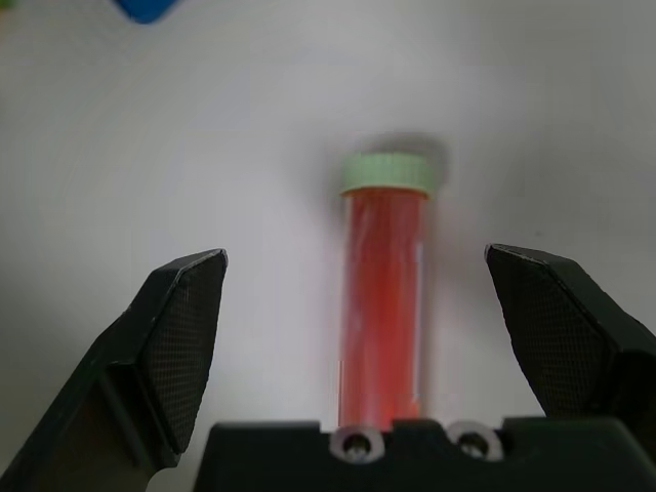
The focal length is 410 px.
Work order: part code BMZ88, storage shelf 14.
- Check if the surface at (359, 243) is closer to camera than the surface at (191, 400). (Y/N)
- N
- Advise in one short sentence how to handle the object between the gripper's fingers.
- Grip it gently around its sides and keep it steady while lifting.
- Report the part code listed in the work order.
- Part code BMZ88
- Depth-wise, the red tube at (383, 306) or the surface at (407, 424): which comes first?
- the surface at (407, 424)
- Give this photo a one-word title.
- Tube
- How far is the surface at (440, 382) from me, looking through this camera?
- 14.4 centimeters
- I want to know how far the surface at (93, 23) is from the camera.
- 21.1 centimeters
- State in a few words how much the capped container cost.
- Can't tell from the photo.
